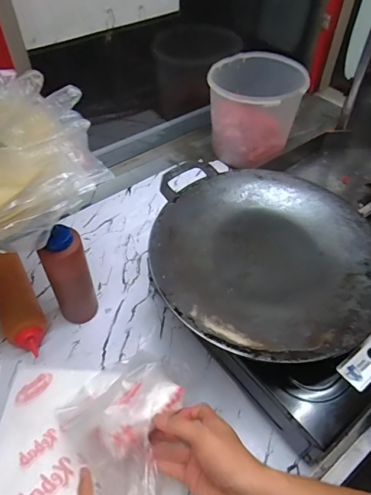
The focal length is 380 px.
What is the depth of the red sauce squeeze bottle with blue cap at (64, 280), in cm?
56.2
